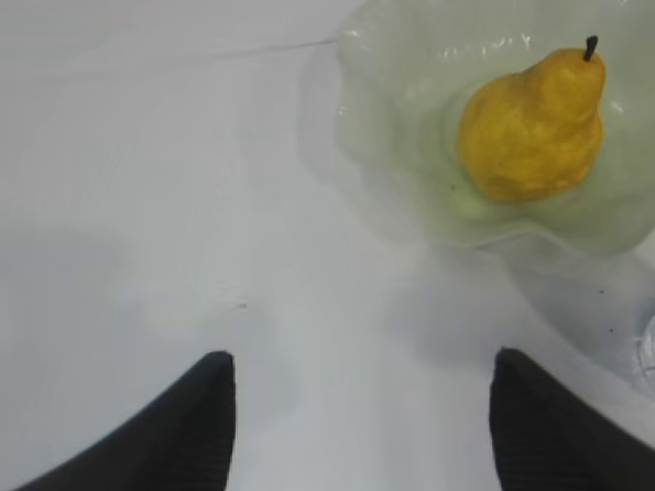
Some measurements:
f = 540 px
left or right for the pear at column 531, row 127 Horizontally, the pear at column 531, row 127 is offset from the gripper to the right.
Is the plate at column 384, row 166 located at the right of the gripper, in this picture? Yes.
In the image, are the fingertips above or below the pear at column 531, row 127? In the image, the fingertips are below the pear at column 531, row 127.
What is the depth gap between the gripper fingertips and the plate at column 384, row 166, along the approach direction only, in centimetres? The approach depth from the fingertips to the plate at column 384, row 166 is about 18.3 centimetres.
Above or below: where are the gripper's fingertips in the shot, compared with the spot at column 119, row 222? In the shot, the gripper's fingertips are below the spot at column 119, row 222.
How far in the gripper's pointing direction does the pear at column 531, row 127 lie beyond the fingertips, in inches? Measured along the approach axis, the fingertips are short of the pear at column 531, row 127 by 6.8 inches.
